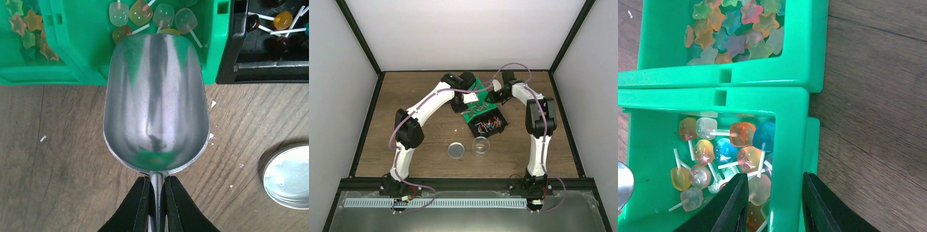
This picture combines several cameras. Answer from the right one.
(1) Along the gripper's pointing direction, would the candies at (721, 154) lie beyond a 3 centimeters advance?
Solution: yep
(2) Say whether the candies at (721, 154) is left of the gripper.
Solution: yep
